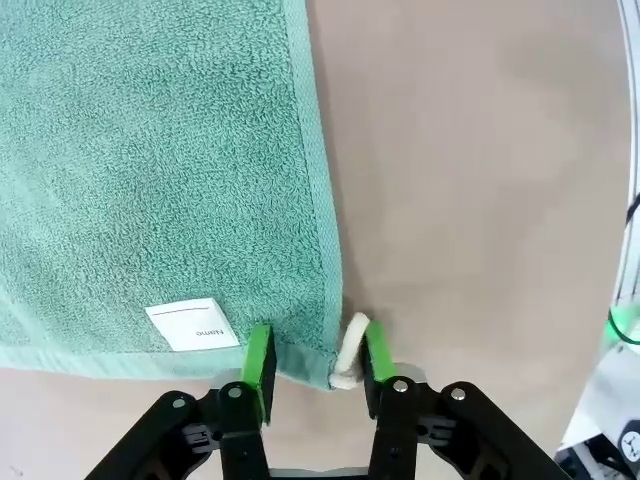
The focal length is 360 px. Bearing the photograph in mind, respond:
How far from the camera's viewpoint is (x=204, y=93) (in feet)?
0.394

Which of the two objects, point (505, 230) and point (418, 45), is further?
point (505, 230)

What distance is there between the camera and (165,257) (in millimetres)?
141

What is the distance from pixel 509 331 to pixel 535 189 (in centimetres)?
7.0

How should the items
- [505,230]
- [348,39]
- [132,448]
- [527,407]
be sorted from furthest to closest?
[527,407] > [505,230] > [348,39] > [132,448]

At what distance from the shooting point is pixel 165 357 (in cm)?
15.9

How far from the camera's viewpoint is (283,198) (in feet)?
0.440

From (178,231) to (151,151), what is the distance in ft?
0.111

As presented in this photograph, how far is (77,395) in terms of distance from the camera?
17.0 centimetres

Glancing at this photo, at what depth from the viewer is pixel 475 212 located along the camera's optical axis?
13.7 cm

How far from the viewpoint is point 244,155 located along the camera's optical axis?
0.420 feet

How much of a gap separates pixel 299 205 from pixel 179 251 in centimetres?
5.3

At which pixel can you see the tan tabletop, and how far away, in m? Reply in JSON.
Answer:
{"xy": [480, 200], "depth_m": 0.136}

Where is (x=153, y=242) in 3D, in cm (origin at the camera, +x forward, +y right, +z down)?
(13.9, -6.8, -0.2)

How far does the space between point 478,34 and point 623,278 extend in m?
0.357

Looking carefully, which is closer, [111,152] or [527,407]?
[111,152]

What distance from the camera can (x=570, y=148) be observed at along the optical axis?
0.128 m

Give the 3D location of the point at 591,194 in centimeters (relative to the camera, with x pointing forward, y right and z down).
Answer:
(13.5, 12.8, -2.4)
